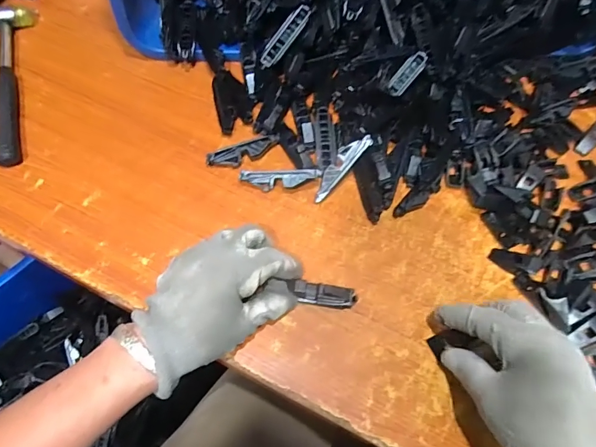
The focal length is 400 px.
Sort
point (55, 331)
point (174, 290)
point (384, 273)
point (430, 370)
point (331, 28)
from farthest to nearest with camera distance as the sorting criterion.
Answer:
point (55, 331)
point (331, 28)
point (384, 273)
point (430, 370)
point (174, 290)

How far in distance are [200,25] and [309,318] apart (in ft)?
1.205

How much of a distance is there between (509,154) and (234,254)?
31.3 centimetres

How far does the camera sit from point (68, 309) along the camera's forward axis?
0.753 metres

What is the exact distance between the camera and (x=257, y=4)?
44.1 cm

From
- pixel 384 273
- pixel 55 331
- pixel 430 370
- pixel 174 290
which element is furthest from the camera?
pixel 55 331

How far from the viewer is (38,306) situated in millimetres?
829

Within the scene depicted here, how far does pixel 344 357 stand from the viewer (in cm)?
34.4

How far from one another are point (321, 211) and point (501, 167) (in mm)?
196

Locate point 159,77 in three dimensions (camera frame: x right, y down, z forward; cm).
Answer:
(-16.8, -17.8, 47.2)

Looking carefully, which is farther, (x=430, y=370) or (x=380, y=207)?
(x=380, y=207)

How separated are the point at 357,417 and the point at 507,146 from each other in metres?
0.314

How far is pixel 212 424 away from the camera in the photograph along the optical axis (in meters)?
0.397

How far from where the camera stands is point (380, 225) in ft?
1.340

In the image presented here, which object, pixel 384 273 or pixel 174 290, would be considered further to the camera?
pixel 384 273

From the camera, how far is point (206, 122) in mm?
446

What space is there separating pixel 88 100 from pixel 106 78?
0.131ft

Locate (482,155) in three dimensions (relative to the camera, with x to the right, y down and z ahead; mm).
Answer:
(190, -71, 434)

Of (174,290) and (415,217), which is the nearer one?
(174,290)

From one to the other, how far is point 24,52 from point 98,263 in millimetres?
314

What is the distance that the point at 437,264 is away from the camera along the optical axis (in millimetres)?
395

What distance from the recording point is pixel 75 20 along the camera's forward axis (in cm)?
50.5

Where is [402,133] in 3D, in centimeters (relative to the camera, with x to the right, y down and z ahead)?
(11.0, -9.6, 44.1)
